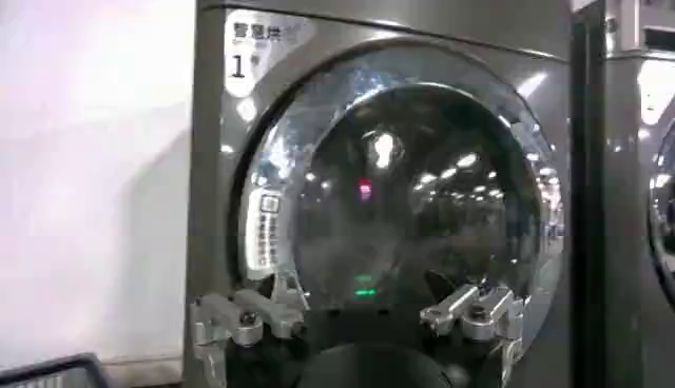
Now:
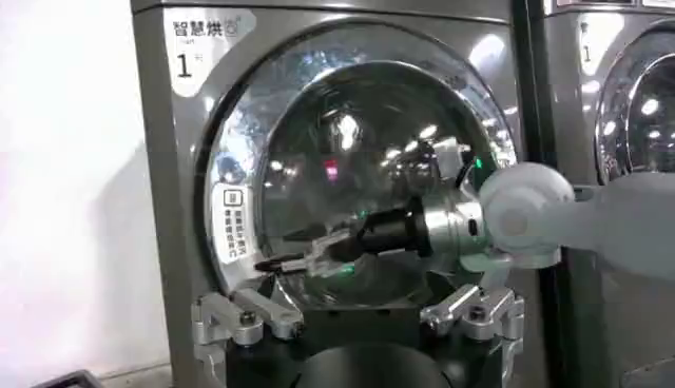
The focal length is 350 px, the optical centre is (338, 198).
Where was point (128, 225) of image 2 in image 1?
[153, 215]
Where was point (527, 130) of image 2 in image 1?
[574, 170]
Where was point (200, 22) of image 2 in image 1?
[261, 26]
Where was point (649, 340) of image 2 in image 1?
out of view
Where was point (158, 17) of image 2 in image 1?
[221, 17]
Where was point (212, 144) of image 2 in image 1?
[256, 148]
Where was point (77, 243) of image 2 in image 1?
[102, 226]
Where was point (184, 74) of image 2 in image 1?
[237, 74]
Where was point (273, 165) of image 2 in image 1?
[309, 176]
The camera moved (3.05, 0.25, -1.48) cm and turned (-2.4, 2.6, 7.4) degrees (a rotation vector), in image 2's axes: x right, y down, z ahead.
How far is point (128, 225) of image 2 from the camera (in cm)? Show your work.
Match in image 1: (153, 215)
Lens distortion: small
Corrected for the turn = (153, 215) rotated by (2.4, -2.6, -7.4) degrees = (136, 226)
Parallax in x = 136 - 128 = 8 px, too small to triangulate
Depth ~ 95.7 cm
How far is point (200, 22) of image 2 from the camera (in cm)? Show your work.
Match in image 1: (261, 26)
Lens distortion: small
Corrected for the turn = (261, 26) rotated by (2.4, -2.6, -7.4) degrees = (219, 18)
Parallax in x = 219 - 200 = 19 px
Pixels from centre = 219 - 338 = -119 px
Depth = (focal length * move right - pixels from centre * move ahead) / parallax = (350 * 3.05 - (-119) * (-1.48)) / 19 = (1067.5 - 176.12) / 19 = 891.38 / 19 = 46.9 cm
